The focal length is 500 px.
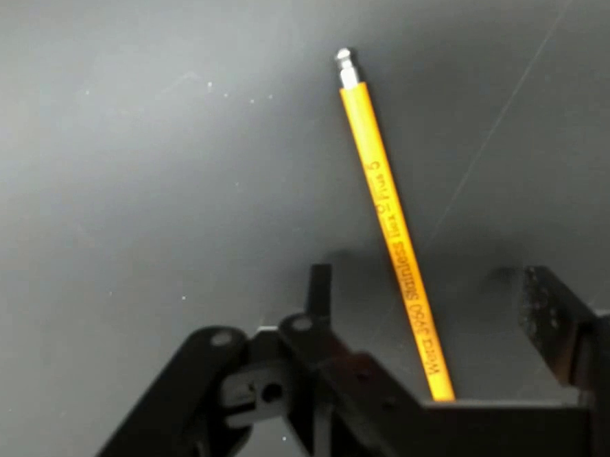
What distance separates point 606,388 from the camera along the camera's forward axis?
3.48 inches

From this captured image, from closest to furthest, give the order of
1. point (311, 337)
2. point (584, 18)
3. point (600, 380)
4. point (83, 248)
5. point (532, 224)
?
point (600, 380) < point (311, 337) < point (584, 18) < point (532, 224) < point (83, 248)

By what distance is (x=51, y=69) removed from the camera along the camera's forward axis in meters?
0.172

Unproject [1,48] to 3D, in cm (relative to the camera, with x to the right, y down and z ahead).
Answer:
(-9.8, -5.8, 17.2)

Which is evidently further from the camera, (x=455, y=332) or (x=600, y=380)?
(x=455, y=332)

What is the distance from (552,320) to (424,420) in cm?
8.0

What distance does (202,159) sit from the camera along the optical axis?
0.572ft

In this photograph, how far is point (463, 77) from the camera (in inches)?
6.08

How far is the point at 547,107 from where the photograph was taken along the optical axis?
6.06 inches

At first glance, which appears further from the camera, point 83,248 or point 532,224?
point 83,248

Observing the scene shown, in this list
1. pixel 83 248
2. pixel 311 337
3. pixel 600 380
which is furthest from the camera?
pixel 83 248

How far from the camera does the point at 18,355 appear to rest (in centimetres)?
21.1

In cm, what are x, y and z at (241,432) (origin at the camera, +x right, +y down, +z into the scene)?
(-1.5, 4.8, 11.9)

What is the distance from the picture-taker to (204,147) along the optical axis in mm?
173

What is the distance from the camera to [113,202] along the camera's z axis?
0.184 metres

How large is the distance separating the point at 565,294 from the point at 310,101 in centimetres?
9.7

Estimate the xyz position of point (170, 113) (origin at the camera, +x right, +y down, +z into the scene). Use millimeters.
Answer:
(-44, -38, 171)

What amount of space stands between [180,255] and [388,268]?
0.249 ft

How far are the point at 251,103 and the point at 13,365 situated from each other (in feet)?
0.483

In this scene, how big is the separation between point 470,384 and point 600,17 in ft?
0.436

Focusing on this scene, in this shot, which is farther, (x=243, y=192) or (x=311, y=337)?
(x=243, y=192)

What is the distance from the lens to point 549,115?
15.4cm

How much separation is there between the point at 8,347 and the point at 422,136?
0.595ft
